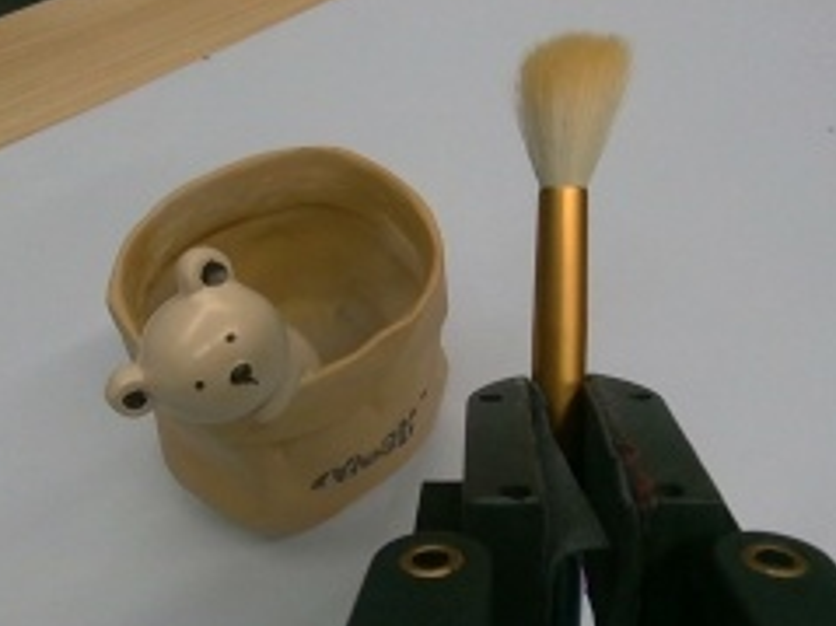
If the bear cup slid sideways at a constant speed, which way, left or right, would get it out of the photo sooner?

left

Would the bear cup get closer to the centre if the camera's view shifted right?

no

